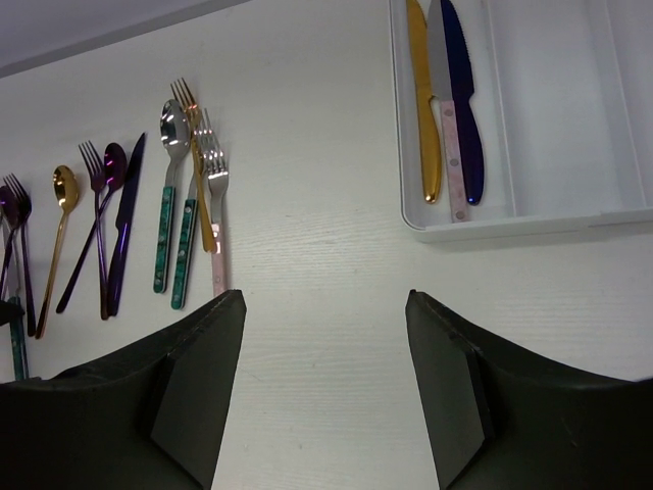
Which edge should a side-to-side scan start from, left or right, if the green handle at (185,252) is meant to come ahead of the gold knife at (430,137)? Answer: Left.
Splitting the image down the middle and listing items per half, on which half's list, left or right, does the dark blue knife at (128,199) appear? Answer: Left.
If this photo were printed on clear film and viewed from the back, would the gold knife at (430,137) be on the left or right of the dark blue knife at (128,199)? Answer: Left.
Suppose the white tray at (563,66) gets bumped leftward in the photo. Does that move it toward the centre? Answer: Yes.
